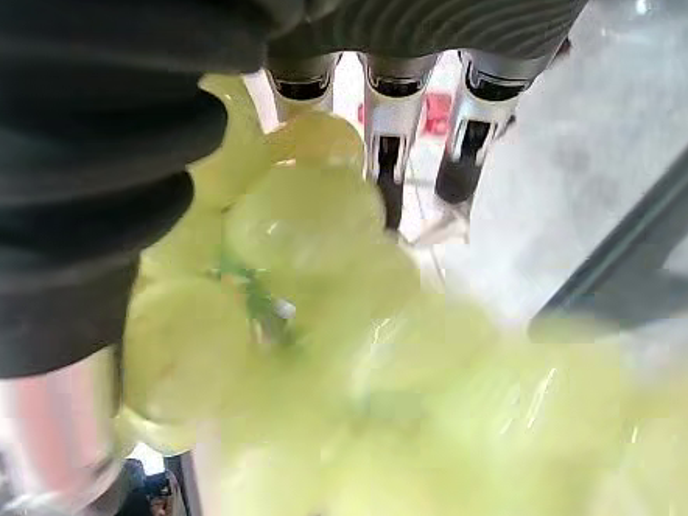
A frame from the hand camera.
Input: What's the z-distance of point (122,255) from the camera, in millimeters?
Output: Around 61 millimeters.
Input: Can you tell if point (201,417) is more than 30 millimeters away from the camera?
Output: Yep.
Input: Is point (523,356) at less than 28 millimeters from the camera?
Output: Nope.
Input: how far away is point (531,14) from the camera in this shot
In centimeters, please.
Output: Around 8.7 centimeters.
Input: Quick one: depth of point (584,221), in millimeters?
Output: Around 611 millimeters.
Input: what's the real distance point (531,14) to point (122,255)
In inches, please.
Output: Around 3.0 inches.
